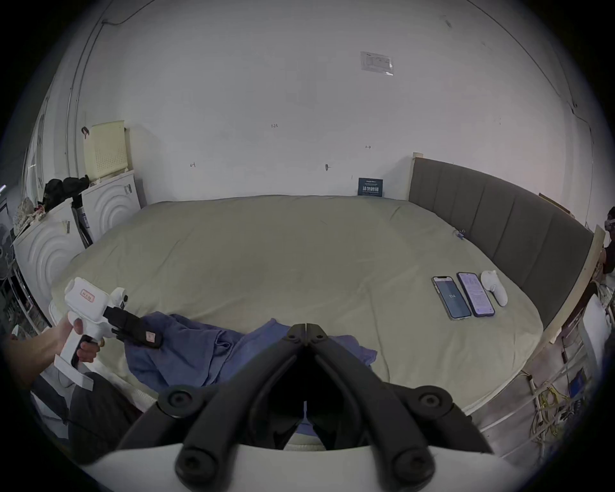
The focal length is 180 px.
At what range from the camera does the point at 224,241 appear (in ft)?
1.943

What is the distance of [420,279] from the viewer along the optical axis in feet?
1.374

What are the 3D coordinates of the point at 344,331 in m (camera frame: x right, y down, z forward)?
(0.069, 0.158, 0.311)

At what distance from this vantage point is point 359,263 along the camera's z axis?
1.595ft

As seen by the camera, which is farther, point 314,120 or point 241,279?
point 314,120

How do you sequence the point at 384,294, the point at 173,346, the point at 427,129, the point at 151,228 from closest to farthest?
1. the point at 173,346
2. the point at 384,294
3. the point at 151,228
4. the point at 427,129

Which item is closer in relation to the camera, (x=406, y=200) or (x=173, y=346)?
(x=173, y=346)

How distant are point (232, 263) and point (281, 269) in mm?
144

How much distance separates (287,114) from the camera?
3.063ft

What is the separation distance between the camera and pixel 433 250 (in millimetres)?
520

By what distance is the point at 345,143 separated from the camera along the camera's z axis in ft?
3.357

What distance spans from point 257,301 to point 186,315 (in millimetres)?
164

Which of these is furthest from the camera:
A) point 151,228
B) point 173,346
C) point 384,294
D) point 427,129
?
point 427,129

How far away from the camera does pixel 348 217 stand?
784mm

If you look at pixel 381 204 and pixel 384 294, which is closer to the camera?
pixel 384 294

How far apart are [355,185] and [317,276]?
35.88 inches

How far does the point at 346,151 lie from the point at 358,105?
0.323m

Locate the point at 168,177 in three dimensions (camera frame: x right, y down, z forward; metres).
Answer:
(-1.114, -0.550, 1.116)

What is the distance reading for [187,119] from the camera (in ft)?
2.960

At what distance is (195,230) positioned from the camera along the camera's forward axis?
67.5cm

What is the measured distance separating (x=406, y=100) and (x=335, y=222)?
40.12 inches

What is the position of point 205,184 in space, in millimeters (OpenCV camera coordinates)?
(-753, -452, 1156)

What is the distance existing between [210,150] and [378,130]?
1.132m
